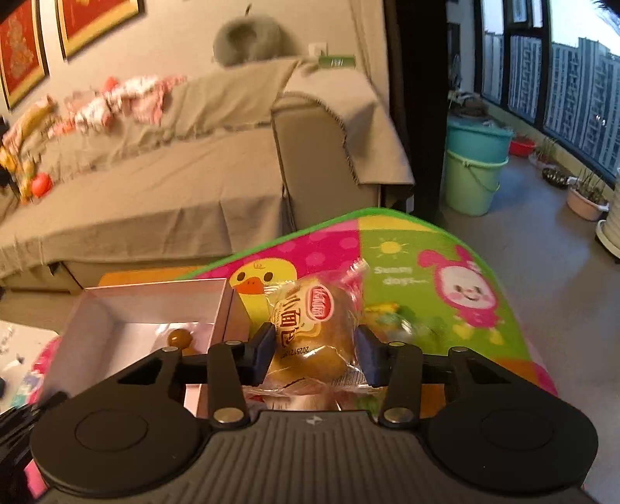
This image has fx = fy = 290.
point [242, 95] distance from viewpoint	105.9cm
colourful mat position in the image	[426, 271]
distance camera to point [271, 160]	80.2cm
